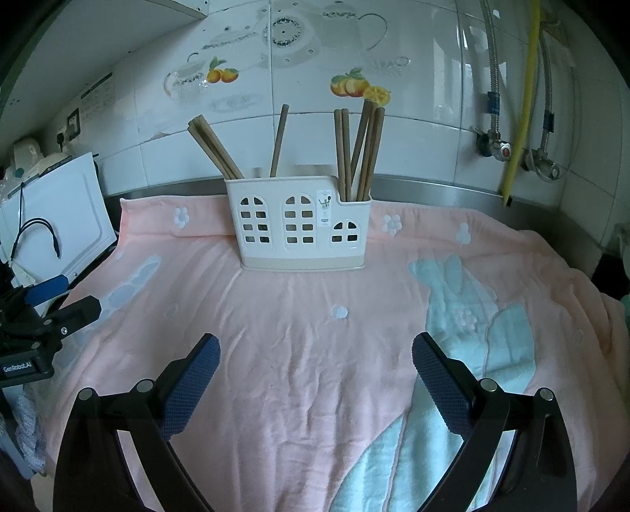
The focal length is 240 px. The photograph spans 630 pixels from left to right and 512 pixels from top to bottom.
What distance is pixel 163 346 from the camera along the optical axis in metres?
0.24

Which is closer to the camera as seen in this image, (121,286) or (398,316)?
(398,316)

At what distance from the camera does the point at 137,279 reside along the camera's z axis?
35.3 cm

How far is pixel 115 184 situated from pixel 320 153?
0.55 m

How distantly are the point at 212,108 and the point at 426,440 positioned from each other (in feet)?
1.86

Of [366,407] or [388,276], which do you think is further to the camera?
[388,276]

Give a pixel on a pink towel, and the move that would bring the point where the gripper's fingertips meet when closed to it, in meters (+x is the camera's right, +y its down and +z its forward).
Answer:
(299, 323), offset (-0.018, 0.029, 0.151)

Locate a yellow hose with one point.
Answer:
(525,106)

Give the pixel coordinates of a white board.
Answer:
(59, 213)

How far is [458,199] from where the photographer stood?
14.65 inches

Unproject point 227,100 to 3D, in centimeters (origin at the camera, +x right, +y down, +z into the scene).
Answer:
(-15.7, -30.4, 34.2)

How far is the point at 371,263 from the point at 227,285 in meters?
0.22

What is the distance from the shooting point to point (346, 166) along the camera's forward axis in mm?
252

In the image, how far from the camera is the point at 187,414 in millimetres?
69

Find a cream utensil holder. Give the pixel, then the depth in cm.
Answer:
[301, 227], 32.1 cm

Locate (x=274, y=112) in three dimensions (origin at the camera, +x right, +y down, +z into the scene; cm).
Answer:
(-6.9, -27.1, 35.4)

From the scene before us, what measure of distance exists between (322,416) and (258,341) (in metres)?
0.11

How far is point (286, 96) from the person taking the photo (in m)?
0.34

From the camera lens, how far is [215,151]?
255 mm

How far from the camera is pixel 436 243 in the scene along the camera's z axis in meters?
0.41

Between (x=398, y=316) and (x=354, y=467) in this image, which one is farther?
(x=398, y=316)
